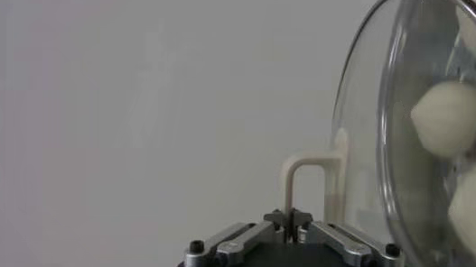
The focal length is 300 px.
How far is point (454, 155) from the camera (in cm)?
28.7
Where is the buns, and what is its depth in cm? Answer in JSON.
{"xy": [447, 119], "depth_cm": 28.1}
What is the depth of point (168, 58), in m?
0.508
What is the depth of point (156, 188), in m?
0.522
